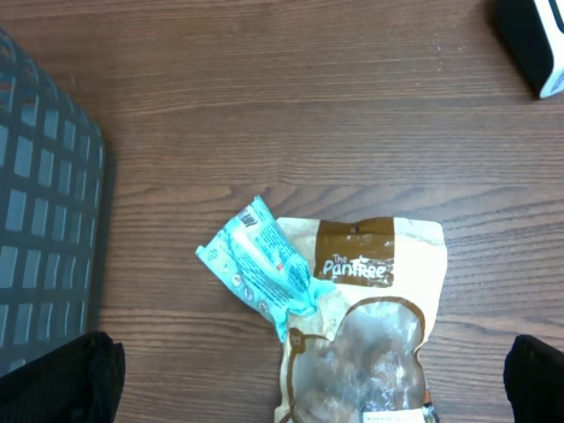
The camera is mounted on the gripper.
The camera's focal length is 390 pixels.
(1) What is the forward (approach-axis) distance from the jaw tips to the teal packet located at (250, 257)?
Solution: The along-axis distance from the fingertips to the teal packet located at (250, 257) works out to 21.5 centimeters.
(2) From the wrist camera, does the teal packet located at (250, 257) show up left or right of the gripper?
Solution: To center on the teal packet located at (250, 257), the arm must translate left.
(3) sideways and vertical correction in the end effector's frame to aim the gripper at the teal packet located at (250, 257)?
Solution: The alignment correction needed for the teal packet located at (250, 257) in the gripper frame is 4.5 centimeters left and 10.5 centimeters down.
